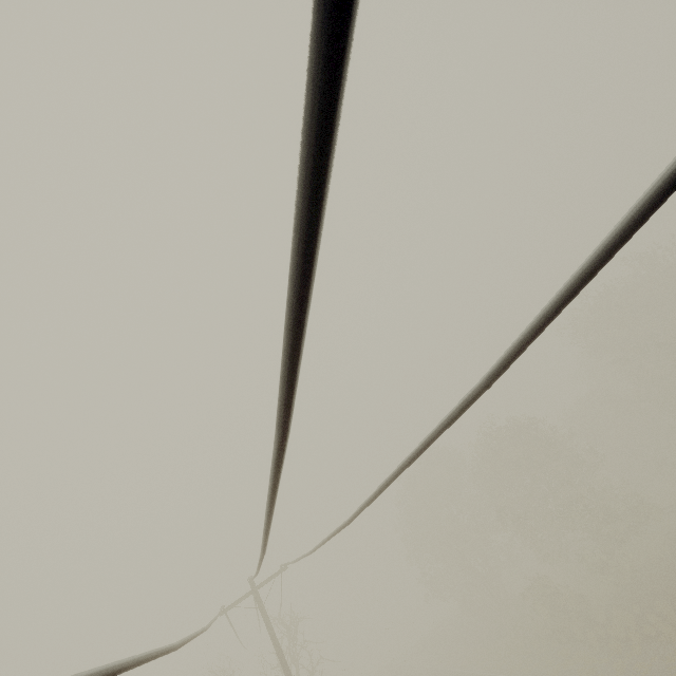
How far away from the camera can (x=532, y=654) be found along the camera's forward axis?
2442 centimetres

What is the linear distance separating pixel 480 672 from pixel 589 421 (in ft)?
93.0

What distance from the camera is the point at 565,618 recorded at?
26219 mm

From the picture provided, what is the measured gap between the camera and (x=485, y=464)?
30922mm

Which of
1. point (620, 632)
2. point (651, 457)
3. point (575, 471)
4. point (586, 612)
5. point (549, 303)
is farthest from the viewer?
point (651, 457)

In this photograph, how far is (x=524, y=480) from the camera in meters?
31.1

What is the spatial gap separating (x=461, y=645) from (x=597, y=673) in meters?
19.9

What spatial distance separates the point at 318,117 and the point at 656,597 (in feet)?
112

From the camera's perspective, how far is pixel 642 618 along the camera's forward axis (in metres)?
20.7

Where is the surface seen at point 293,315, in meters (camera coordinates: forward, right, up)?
(1.01, -0.13, 0.07)

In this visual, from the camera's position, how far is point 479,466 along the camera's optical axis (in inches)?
1358

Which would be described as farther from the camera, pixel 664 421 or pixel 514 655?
pixel 664 421

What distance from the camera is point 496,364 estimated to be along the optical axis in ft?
6.65

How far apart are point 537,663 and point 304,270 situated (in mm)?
34086

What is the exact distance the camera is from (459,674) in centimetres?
2827

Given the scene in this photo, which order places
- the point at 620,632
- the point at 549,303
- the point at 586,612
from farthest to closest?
1. the point at 586,612
2. the point at 620,632
3. the point at 549,303

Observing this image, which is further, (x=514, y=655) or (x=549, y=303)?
(x=514, y=655)

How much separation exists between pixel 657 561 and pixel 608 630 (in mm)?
8790

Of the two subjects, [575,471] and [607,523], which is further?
[575,471]
